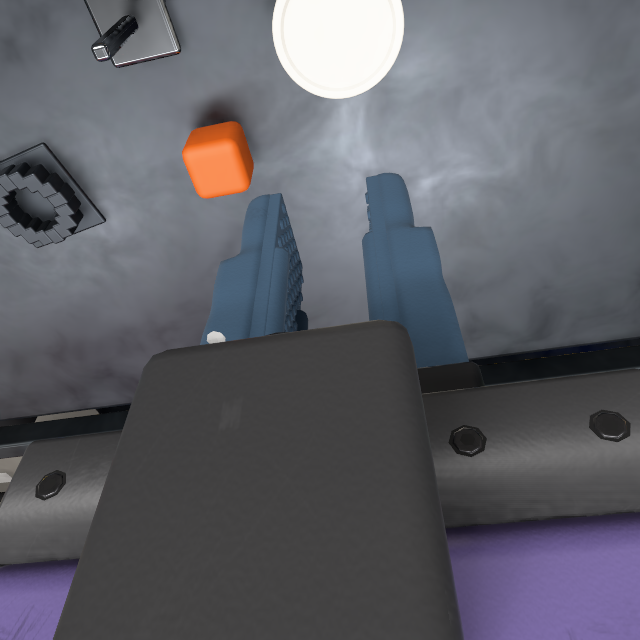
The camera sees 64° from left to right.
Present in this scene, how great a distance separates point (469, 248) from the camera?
0.483m

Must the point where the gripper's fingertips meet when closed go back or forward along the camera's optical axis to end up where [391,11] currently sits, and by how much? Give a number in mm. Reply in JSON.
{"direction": "forward", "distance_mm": 150}

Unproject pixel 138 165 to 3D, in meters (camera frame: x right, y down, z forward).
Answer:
(-0.151, -0.129, 0.426)

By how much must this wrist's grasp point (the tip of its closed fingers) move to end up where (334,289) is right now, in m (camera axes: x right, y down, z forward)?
(0.011, -0.002, 0.363)

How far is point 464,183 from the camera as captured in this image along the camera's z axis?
436 millimetres

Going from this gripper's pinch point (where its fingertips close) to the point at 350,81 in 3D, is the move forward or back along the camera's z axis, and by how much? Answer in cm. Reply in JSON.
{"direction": "forward", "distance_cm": 17.7}

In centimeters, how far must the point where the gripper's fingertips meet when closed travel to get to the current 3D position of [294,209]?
30.8

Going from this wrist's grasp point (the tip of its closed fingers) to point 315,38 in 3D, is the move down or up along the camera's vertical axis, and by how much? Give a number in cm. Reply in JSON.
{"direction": "up", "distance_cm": 14.5}

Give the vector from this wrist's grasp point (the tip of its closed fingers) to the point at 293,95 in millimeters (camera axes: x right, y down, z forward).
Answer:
(-24, -140, 231)

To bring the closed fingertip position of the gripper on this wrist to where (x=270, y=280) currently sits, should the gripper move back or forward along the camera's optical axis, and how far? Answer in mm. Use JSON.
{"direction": "back", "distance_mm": 37}

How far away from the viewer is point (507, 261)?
0.493m

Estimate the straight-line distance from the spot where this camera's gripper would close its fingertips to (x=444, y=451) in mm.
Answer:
100

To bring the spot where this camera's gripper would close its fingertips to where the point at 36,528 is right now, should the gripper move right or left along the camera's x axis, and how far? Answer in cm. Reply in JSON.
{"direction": "left", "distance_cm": 4.3}

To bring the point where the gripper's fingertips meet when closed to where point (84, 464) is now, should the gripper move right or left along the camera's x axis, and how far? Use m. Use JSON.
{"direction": "left", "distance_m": 0.039}

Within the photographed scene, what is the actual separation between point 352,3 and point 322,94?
55 mm

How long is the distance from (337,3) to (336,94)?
0.052 meters

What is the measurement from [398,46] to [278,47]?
7.4cm

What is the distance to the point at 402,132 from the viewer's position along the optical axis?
0.406m

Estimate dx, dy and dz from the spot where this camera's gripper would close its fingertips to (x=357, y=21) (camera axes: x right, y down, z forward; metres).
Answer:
(0.019, -0.151, 0.154)

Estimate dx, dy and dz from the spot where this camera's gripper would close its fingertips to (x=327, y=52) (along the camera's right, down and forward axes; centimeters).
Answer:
(0.1, -13.9, 16.5)
